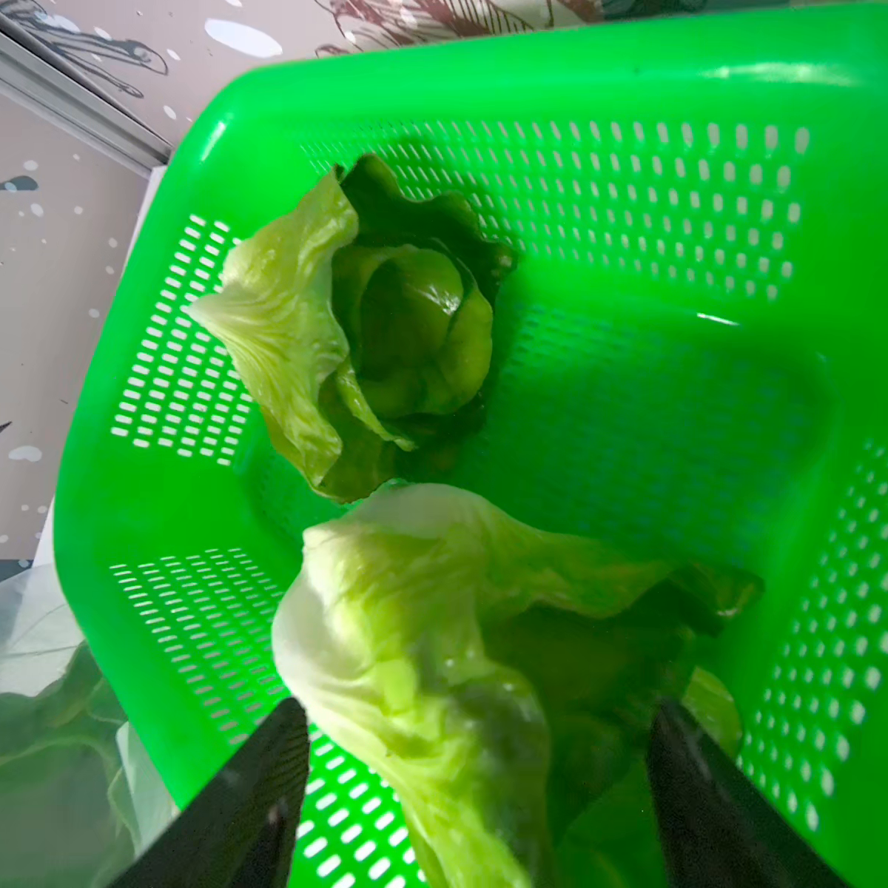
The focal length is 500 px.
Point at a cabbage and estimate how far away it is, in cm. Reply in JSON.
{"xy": [345, 312], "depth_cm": 17.9}
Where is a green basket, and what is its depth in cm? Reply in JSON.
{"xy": [838, 343], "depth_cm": 16.3}
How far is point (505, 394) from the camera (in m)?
0.23
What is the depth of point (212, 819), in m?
0.07
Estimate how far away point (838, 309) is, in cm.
15.6
